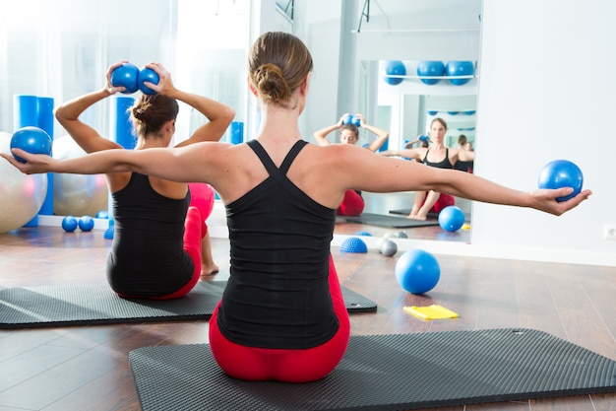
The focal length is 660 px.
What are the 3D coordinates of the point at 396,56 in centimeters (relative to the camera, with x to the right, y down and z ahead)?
(73, -124, 546)

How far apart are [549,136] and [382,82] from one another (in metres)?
1.41

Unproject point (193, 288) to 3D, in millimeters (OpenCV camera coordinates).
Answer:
(-600, 432, 3432)

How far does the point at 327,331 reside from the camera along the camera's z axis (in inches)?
77.8

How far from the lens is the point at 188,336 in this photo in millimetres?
2635

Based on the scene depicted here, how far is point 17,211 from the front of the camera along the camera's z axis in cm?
521

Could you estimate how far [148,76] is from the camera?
2.36 meters

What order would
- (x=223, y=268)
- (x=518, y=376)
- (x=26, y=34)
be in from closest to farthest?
1. (x=518, y=376)
2. (x=223, y=268)
3. (x=26, y=34)

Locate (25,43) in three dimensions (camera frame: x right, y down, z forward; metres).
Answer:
(-2.61, -1.49, 6.05)

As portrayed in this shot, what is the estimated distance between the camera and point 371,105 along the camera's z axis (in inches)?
219

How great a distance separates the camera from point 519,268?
4.79 m

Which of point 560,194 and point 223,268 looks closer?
point 560,194

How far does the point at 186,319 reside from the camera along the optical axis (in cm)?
287

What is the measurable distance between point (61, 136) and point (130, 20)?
1294mm

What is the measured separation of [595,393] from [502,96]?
3.59m

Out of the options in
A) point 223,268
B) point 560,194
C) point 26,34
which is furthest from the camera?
point 26,34

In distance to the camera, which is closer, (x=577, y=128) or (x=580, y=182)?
(x=580, y=182)

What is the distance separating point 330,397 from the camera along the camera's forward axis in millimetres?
1931

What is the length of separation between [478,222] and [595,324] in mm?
2361

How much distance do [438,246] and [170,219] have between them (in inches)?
120

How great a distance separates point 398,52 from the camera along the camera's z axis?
5465mm

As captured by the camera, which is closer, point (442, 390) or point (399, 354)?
point (442, 390)

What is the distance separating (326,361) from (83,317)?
1.25 m
